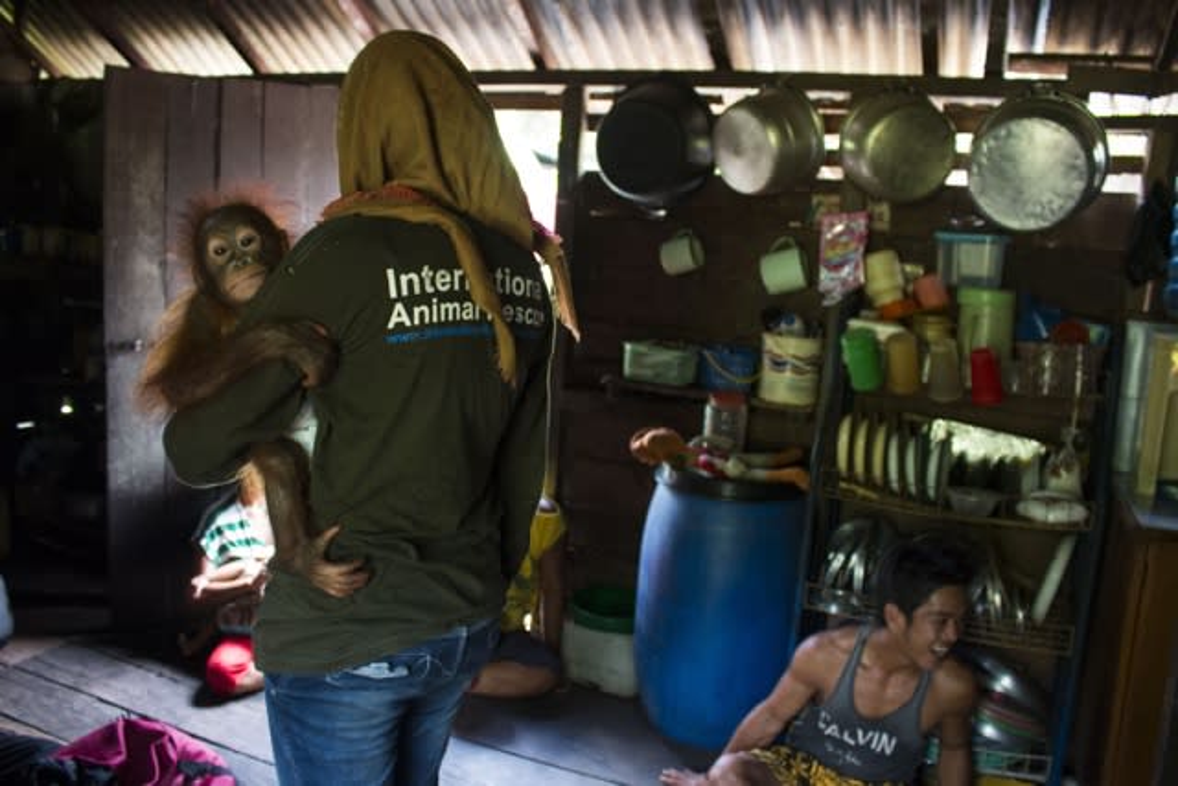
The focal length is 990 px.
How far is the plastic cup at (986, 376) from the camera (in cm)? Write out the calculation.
Edges: (985, 347), (987, 405)
True size ~ 16.9 cm
Size in pixels = sqrt((987 - 985)**2 + (405 - 347)**2) = 58 px
Distance = focal length * true size / size in pixels = 990 * 16.9 / 58 = 288.5 cm
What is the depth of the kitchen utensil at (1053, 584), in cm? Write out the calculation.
Edges: (1071, 535), (1034, 622)
True size ~ 27.0 cm
Size in pixels = sqrt((1071 - 1034)**2 + (622 - 535)**2) = 95 px
Distance = focal length * true size / size in pixels = 990 * 27.0 / 95 = 281.4 cm
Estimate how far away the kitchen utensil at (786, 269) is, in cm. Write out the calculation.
Edges: (783, 236), (783, 294)
True size ~ 20.0 cm
Size in pixels = 294 - 236 = 58 px
Distance = focal length * true size / size in pixels = 990 * 20.0 / 58 = 341.4 cm
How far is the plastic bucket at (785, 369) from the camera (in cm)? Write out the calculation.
Edges: (789, 334), (789, 407)
True size ~ 24.2 cm
Size in pixels = 407 - 334 = 73 px
Distance = focal length * true size / size in pixels = 990 * 24.2 / 73 = 328.2 cm
